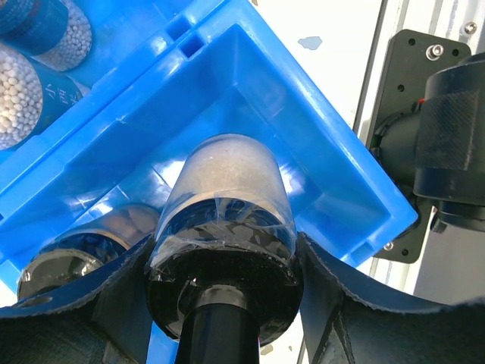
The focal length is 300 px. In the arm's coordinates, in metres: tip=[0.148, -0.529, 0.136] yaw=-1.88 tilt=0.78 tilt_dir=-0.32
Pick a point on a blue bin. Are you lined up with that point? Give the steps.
Blue bin: at (321, 149)
Going straight down, the gripper lands at: (231, 232)
Offset right in the picture: about 0.054 m
Offset up in the picture: about 0.045 m
Picture right, in the arm's axes = (cos(yaw), sin(yaw)) = (cos(-1.88), sin(-1.88)) = (-0.304, -0.953)
Picture up, in the arm's axes = (-sin(yaw), cos(yaw)) = (0.953, -0.304)
Move = offset right * picture right + offset up * picture up = 0.054 * (-0.304, -0.953) + 0.045 * (0.953, -0.304) = (0.026, -0.065) m
Goal = tip + move = (0.148, -0.529) + (0.026, -0.065) = (0.174, -0.594) m
Length of the move = sqrt(0.026^2 + (-0.065)^2) = 0.070 m
Lined up (within 0.02 m)? 0.070 >= 0.02, so no
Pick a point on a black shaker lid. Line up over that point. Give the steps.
Black shaker lid: at (227, 205)
Going straight down, the gripper lands at: (231, 232)
Offset right in the picture: about -0.001 m
Offset up in the picture: about 0.019 m
Picture right, in the arm's axes = (cos(yaw), sin(yaw)) = (cos(-1.88), sin(-1.88)) = (-0.304, -0.953)
Picture up, in the arm's axes = (-sin(yaw), cos(yaw)) = (0.953, -0.304)
Move = offset right * picture right + offset up * picture up = -0.001 * (-0.304, -0.953) + 0.019 * (0.953, -0.304) = (0.018, -0.005) m
Goal = tip + move = (0.148, -0.529) + (0.018, -0.005) = (0.166, -0.534) m
Length of the move = sqrt(0.018^2 + (-0.005)^2) = 0.019 m
Lined up already (within 0.02 m)? 0.019 < 0.02, so yes
